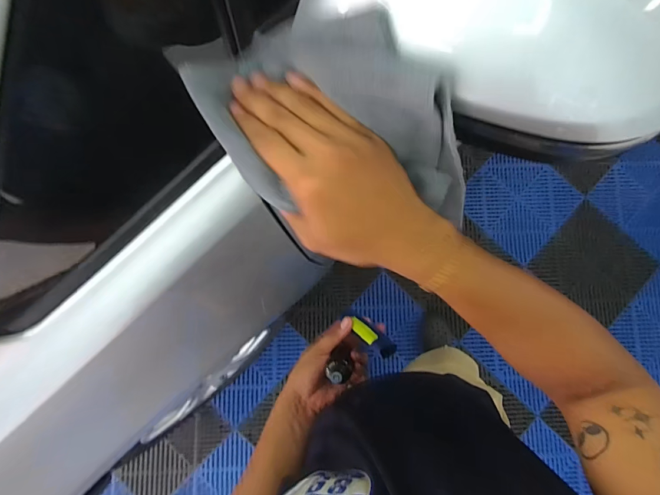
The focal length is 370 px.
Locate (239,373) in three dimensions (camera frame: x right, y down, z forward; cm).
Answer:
(-32.0, 45.6, 140.3)

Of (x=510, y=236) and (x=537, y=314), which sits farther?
(x=510, y=236)

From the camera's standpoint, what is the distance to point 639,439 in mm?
237

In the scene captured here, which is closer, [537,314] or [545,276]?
[537,314]

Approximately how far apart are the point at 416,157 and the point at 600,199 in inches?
63.22

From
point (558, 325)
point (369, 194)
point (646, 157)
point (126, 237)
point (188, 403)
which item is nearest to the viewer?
point (369, 194)

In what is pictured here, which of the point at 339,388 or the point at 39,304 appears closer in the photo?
the point at 39,304

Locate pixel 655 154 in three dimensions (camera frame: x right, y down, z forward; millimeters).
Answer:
(1336, -385, 1383)

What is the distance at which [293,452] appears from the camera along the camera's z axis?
490 mm

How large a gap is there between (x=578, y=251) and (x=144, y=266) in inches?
62.22

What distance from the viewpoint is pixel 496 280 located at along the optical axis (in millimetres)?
289

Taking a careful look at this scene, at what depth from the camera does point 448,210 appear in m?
0.319

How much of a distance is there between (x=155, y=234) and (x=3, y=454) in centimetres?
32.9

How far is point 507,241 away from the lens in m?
1.448

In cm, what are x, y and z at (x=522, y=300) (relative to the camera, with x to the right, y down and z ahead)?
(15.7, 4.3, 28.7)

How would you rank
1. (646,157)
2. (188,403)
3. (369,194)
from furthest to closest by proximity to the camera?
(646,157), (188,403), (369,194)

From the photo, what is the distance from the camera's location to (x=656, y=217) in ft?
4.684

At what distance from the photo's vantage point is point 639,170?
55.29 inches

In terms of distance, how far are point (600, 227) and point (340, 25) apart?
5.329 feet

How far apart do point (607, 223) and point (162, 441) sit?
193.0 cm

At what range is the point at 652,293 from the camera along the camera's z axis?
53.94 inches

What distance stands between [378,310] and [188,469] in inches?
35.80

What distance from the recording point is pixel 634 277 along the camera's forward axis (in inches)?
54.59
